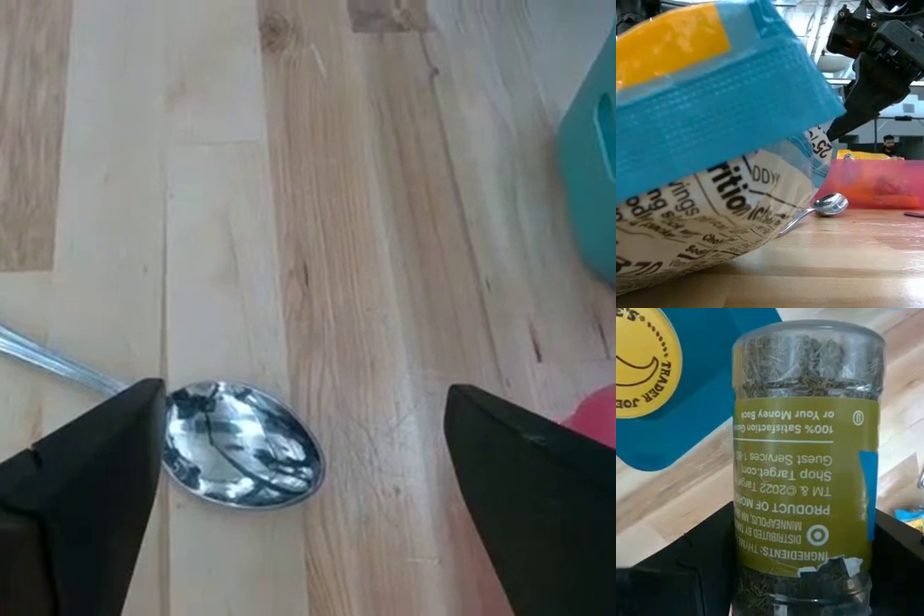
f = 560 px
Would the gripper still be short of the silver spoon at x=230, y=440 after advancing 3 centimetres in the direction it points? True or false? Answer: True
Does reaching the silver spoon at x=230, y=440 mean moving the hand left or right? Answer: Left
need the TCP aimed at the silver spoon at x=230, y=440, camera frame up or down? Answer: Down
